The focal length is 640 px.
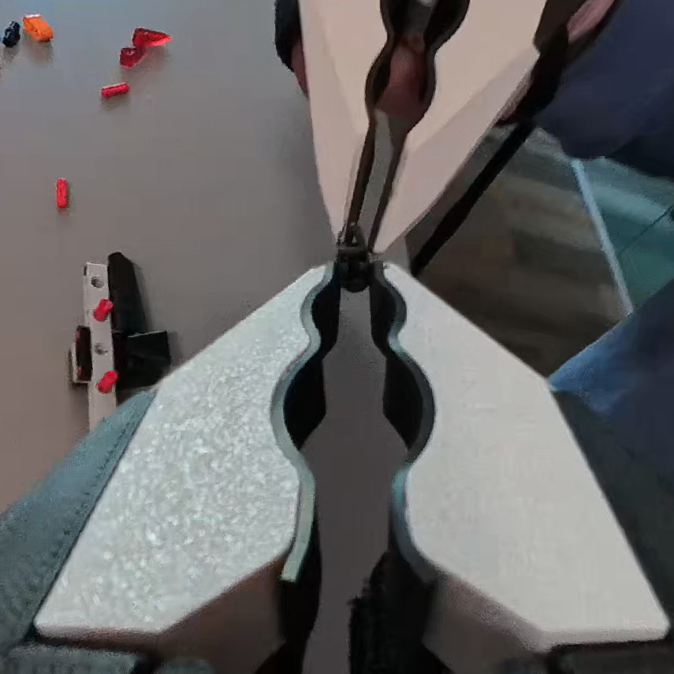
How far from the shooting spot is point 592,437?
0.279 feet

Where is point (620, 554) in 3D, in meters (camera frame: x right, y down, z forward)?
(0.032, 0.024, 0.070)

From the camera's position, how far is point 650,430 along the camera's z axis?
0.832 ft

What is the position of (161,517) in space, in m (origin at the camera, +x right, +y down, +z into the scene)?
(-0.020, 0.021, 0.076)

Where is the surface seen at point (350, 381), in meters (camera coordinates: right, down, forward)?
(0.008, 0.022, 0.309)

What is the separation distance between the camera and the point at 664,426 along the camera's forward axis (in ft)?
0.815

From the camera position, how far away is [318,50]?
0.156m

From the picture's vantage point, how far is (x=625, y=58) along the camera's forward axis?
27.0 cm

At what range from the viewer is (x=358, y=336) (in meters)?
0.326

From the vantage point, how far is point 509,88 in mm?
155

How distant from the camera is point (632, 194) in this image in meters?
2.687

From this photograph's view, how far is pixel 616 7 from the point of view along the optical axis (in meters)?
0.255
